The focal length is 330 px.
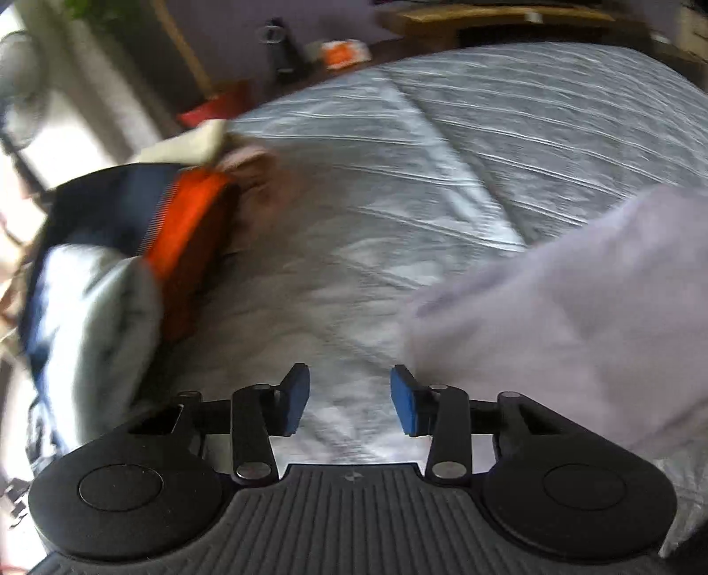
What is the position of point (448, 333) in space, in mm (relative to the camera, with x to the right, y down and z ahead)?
(53, 20, 179)

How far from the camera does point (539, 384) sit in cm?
14.6

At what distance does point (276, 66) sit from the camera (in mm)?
913

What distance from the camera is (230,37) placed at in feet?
2.986

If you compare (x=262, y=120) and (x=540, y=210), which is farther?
(x=262, y=120)

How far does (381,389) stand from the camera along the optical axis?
0.172 metres

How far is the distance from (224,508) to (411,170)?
0.908 ft

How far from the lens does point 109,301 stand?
5.73 inches

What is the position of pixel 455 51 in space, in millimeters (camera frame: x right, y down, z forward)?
(175, -418, 429)

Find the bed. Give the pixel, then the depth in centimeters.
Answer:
(509,146), 25.4 centimeters

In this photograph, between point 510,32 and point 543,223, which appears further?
point 510,32

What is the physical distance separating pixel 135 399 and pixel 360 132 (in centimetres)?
33.1

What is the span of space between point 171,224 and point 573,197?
0.311 metres

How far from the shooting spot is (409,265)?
0.698 ft

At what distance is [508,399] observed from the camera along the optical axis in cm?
9.2

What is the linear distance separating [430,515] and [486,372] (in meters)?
0.127

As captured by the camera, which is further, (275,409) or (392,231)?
(392,231)

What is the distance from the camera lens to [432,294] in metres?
0.195

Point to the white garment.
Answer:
(575,318)
